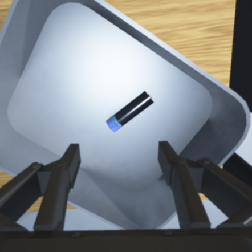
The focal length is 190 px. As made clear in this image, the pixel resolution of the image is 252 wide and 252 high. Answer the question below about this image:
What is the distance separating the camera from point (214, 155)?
239 mm

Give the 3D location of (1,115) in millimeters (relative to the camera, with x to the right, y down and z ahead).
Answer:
(-177, -14, 259)

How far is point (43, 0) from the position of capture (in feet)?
0.626

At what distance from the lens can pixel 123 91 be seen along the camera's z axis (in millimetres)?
268

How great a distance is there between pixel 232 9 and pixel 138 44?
0.123 meters

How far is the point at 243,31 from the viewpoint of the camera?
74.3 cm

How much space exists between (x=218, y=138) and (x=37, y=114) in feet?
0.824

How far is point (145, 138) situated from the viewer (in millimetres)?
295

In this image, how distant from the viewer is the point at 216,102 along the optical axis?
0.265m

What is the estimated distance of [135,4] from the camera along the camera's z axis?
23.3 cm

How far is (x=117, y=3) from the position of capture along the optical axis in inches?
9.10

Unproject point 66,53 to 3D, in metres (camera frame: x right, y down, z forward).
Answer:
(-0.080, -0.098, 0.246)

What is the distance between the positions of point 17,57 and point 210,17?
0.244 meters

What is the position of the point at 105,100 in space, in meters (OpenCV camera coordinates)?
(-0.030, -0.037, 0.272)

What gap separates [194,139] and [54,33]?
24.7 centimetres

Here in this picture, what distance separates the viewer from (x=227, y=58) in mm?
261

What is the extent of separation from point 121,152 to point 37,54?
187 mm
